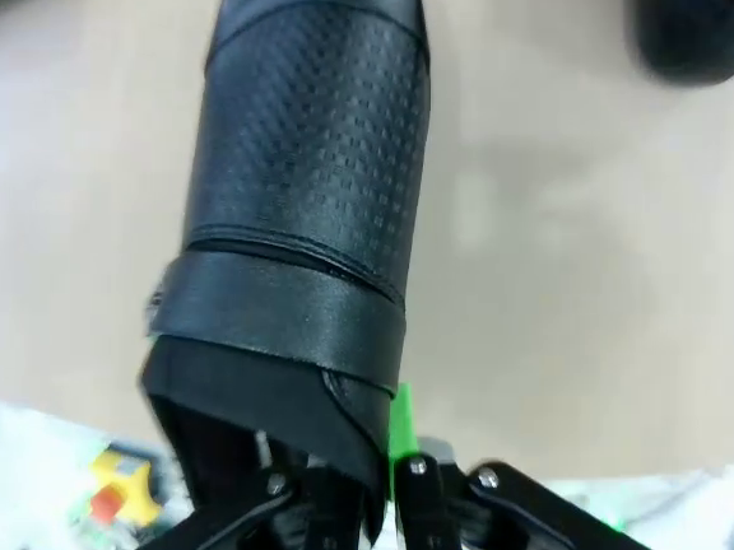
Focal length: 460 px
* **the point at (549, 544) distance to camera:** 3 in.
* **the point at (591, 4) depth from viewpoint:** 9 in.
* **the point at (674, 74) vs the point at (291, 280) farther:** The point at (674, 74).
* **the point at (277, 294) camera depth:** 4 in.
